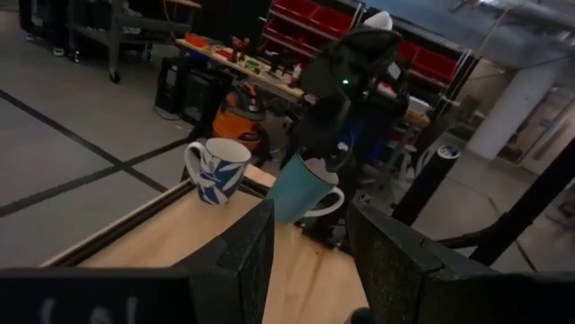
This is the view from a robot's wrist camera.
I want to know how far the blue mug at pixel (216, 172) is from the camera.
~501 mm.
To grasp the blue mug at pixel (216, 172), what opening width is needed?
~111 mm.
